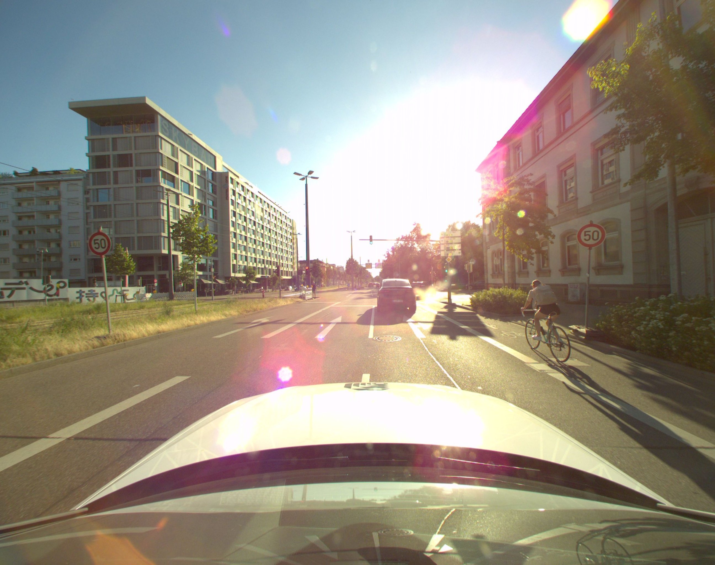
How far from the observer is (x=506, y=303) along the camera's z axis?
11979mm

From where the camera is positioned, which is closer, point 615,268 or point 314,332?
point 314,332

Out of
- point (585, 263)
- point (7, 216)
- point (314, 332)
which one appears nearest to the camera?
point (314, 332)

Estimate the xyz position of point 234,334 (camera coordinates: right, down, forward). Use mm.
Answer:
(-3937, 1618, 8220)

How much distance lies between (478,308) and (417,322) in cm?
510

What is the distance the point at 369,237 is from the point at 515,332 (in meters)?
18.4

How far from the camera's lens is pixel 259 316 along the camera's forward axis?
41.7ft

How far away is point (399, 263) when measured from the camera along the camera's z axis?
68634 mm

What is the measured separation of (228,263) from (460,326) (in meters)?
70.4

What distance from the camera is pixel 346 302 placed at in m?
21.7

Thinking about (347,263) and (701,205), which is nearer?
(701,205)

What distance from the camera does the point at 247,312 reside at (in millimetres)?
13428

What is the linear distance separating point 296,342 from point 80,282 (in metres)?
74.4

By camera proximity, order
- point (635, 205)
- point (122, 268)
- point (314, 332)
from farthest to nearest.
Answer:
1. point (122, 268)
2. point (635, 205)
3. point (314, 332)

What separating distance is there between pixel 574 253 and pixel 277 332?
52.8 feet

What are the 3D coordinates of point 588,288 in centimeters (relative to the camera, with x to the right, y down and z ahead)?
(1131, 37, 1336)

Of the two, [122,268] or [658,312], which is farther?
[122,268]

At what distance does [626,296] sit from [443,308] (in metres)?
7.66

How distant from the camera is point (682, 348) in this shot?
4588mm

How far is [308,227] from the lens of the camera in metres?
26.7

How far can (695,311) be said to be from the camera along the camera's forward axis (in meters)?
5.30

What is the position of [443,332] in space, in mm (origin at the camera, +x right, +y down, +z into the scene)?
(2487, 1553, 8218)

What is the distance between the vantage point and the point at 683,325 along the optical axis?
15.4 feet
